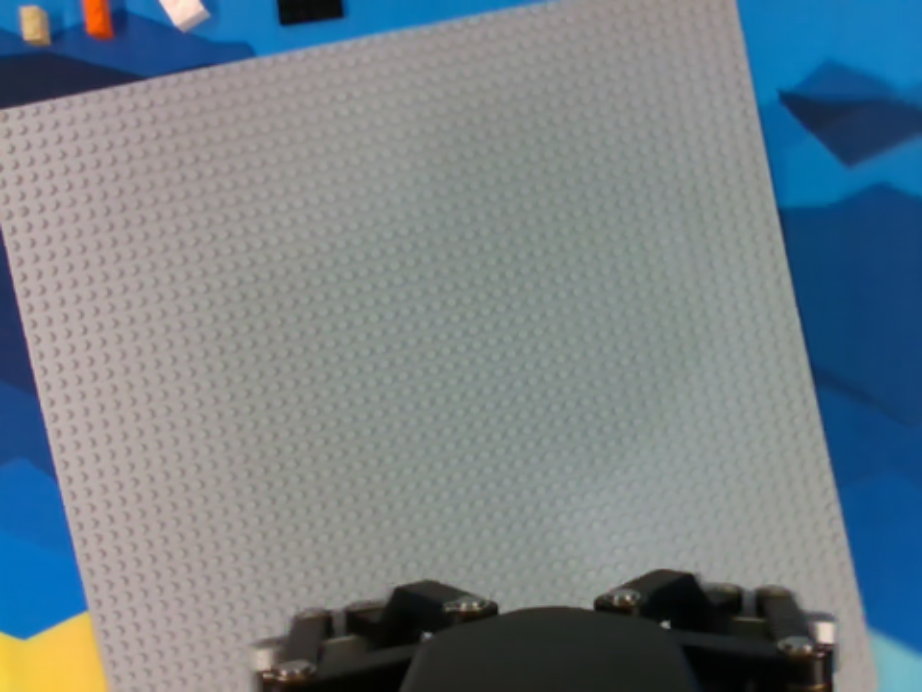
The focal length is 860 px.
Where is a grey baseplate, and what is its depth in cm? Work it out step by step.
Location: (400, 256)
Endpoints: (60, 478), (798, 325)
Apparent span = √((798 − 60)² + (478 − 325)²) = 754 px
Actual span ≈ 38.3 cm
Distance = focal length × actual span / apparent span = 860 × 38.3 / 754 = 43.7 cm
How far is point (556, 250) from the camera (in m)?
0.443
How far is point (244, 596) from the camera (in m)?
0.444
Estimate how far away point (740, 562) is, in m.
0.450
